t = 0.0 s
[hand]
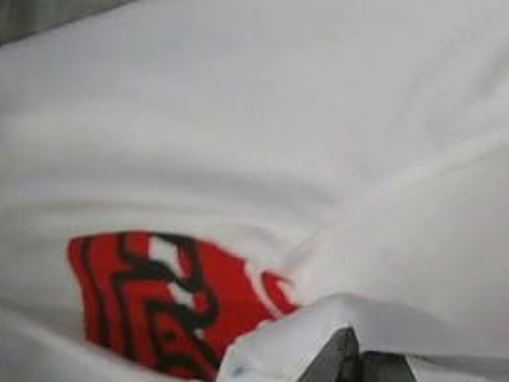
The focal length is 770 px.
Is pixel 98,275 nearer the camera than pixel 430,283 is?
no

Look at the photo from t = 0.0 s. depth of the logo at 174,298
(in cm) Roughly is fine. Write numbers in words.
thirty-six centimetres

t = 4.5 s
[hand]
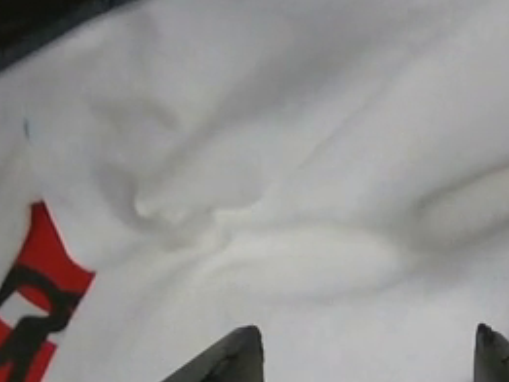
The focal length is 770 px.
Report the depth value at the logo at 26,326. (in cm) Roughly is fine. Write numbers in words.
thirty centimetres

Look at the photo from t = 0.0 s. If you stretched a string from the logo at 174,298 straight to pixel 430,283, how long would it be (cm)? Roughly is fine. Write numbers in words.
fourteen centimetres

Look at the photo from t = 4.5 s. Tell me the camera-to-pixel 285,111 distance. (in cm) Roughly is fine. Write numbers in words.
twenty-two centimetres

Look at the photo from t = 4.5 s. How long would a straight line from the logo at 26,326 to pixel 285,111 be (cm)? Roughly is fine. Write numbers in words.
fourteen centimetres

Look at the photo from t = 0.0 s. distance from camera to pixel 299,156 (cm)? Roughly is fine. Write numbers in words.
thirty-one centimetres

